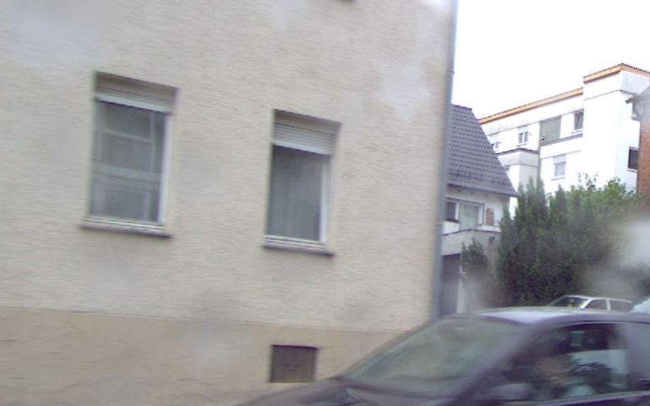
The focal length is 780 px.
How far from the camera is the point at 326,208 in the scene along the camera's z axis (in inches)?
379

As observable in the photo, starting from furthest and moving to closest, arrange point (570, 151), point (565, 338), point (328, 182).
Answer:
point (570, 151) → point (328, 182) → point (565, 338)

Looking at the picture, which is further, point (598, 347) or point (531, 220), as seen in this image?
point (531, 220)

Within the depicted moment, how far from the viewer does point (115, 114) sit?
908cm

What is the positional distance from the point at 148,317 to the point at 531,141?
139 ft

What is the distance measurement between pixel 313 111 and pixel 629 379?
557 centimetres

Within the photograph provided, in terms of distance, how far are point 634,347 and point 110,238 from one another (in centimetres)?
536

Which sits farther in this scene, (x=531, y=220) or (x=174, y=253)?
(x=531, y=220)

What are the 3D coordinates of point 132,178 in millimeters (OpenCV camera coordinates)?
(-2062, -230, 9043)

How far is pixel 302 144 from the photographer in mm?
9529

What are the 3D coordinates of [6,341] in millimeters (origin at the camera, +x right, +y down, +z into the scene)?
(-3036, 1315, 7965)

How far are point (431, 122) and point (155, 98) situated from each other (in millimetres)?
3383

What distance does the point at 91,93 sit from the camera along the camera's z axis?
28.4ft

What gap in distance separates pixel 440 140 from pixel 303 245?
2.27 meters

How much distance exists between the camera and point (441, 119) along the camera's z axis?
33.2 ft

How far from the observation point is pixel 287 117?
953 cm

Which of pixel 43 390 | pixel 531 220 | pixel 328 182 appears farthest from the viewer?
pixel 531 220

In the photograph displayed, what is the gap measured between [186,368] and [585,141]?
3658 centimetres

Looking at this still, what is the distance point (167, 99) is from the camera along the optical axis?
8.91 m

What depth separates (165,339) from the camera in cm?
856

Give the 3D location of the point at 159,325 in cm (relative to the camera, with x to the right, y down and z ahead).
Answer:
(-172, 126, 852)

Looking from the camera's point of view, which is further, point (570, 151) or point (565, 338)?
point (570, 151)

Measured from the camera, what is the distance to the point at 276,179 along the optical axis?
9.70 metres
